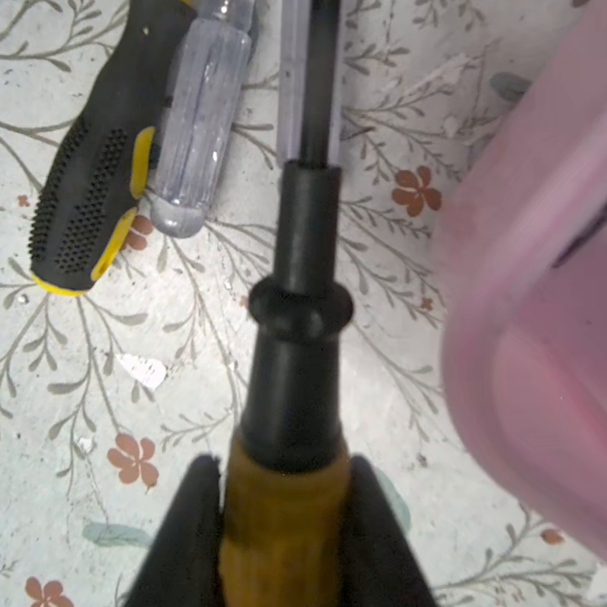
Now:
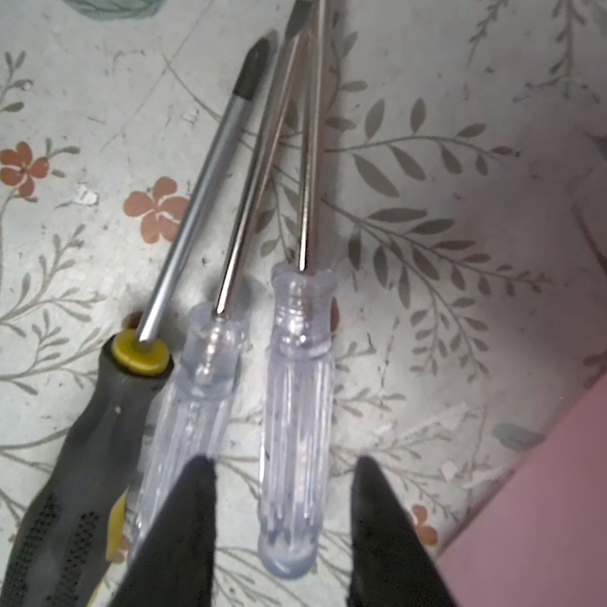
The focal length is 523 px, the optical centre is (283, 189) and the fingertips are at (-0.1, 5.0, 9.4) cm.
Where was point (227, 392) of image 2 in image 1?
[245, 41]
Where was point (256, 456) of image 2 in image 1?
[271, 123]
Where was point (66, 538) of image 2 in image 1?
[96, 147]
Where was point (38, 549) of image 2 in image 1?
[70, 164]
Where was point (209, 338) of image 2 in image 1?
out of view
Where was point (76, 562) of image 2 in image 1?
[105, 172]
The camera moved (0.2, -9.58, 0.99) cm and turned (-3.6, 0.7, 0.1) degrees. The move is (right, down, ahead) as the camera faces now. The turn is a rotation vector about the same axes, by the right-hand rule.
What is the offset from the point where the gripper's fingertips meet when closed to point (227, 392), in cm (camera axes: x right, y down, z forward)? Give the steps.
Match in image 1: (245, 41)
Lens distortion: small
With the camera's turn undone = (245, 41) rotated by (3.6, -0.7, -0.1) degrees = (237, 5)
Disparity in y = 5 − 392 = -387 px
Pixels from centre = 5 − 189 = -184 px
Depth = (focal length × move down − pixels from centre × move ahead) / disparity = (523 × (-9.58) − (-184) × 0.99) / (-387) = (-5010.34 − (-182.16)) / (-387) = -4828.18 / (-387) = 12.5 cm
Right of the camera ≈ -1.3 cm
Down from the camera ≈ 4.5 cm
Offset = (right, down, depth) − fingertips = (-1.3, 4.5, 12.5) − (-0.1, 5.0, 9.4) = (-1.2, -0.5, 3.1) cm
Would the fingertips close on that exact spot? no
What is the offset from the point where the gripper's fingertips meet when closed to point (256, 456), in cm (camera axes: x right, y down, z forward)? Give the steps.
Match in image 1: (271, 123)
Lens distortion: small
With the camera's turn undone = (271, 123) rotated by (3.6, -0.7, -0.1) degrees = (264, 89)
Disparity in y = 89 − 456 = -367 px
Pixels from centre = 89 − 189 = -100 px
Depth = (focal length × move down − pixels from centre × move ahead) / disparity = (523 × (-9.58) − (-100) × 0.99) / (-367) = (-5010.34 − (-99)) / (-367) = -4911.34 / (-367) = 13.4 cm
Right of the camera ≈ -0.7 cm
Down from the camera ≈ 6.4 cm
Offset = (right, down, depth) − fingertips = (-0.7, 6.4, 13.4) − (-0.1, 5.0, 9.4) = (-0.6, 1.4, 4.0) cm
Would the fingertips close on that exact spot? no
